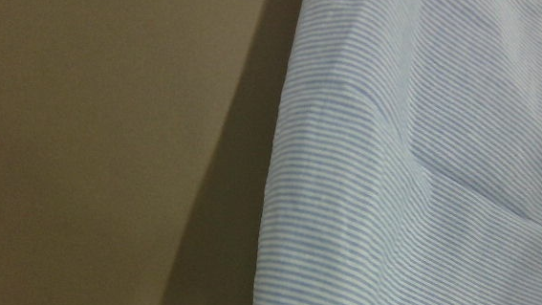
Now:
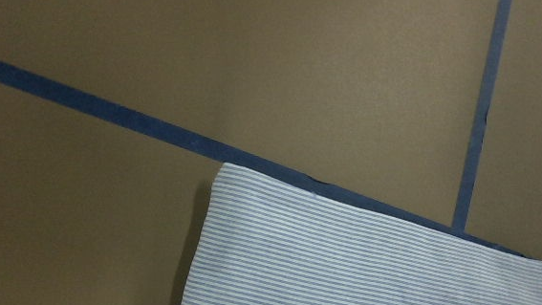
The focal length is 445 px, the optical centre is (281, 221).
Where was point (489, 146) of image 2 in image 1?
out of view
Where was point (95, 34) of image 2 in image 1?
out of view
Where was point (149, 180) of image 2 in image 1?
out of view
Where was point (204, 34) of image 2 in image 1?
out of view
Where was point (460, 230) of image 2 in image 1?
out of view
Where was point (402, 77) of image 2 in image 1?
out of view
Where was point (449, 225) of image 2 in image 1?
out of view
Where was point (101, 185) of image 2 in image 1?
out of view
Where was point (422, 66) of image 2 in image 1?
out of view
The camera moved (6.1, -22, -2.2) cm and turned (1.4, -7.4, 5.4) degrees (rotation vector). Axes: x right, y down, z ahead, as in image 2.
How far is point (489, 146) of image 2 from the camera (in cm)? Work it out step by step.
Match in image 1: out of view, so can't triangulate
Estimated depth ≈ 28.0 cm
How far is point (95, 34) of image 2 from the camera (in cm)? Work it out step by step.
Match in image 1: out of view, so can't triangulate
Estimated depth ≈ 22.0 cm
